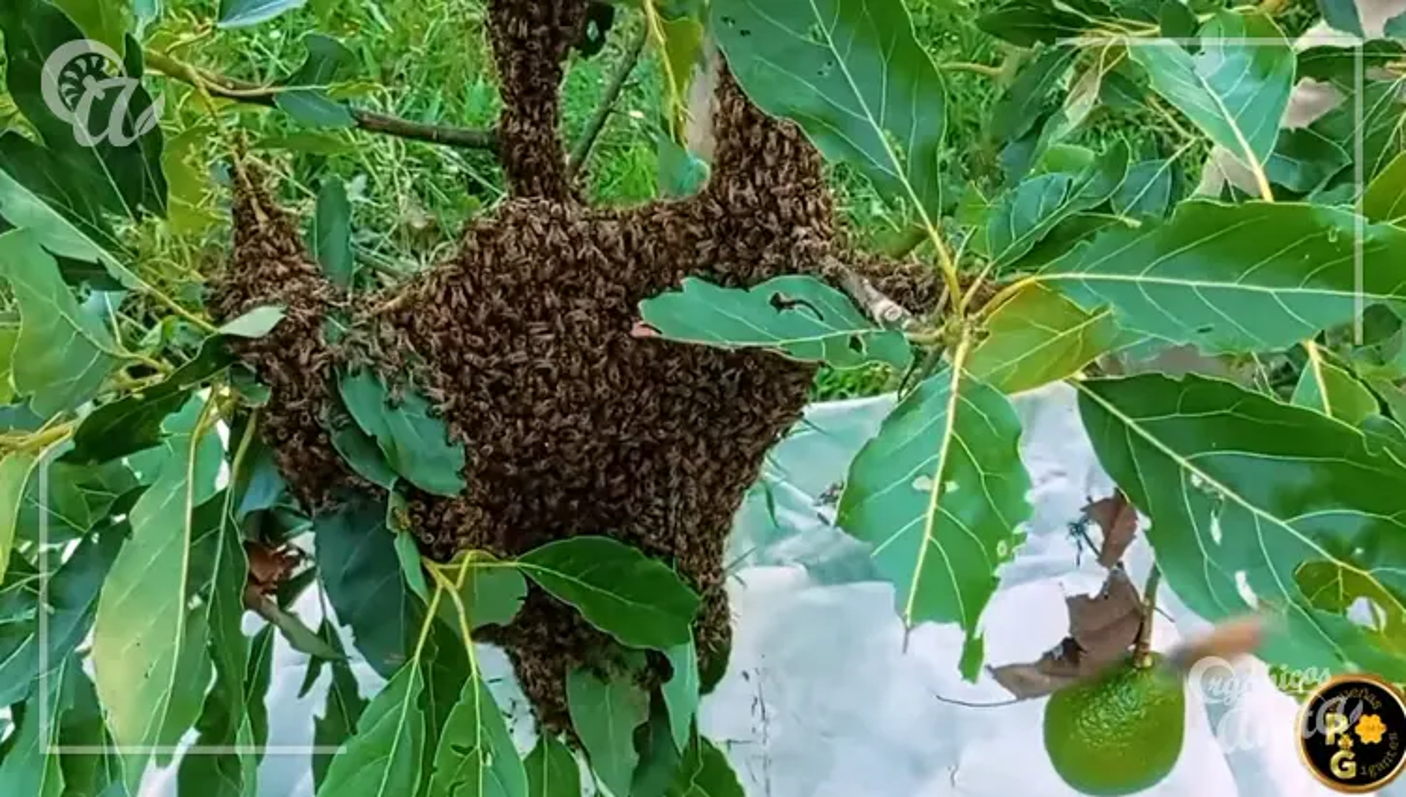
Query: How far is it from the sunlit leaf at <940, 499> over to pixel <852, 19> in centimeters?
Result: 26.3 cm
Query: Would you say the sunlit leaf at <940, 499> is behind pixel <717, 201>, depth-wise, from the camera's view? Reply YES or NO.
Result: NO
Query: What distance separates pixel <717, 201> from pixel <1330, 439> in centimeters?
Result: 43.9 cm
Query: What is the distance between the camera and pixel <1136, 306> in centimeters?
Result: 110.8 cm
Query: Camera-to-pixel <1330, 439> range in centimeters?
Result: 109.9 cm
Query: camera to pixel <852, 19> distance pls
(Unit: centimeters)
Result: 113.0 cm
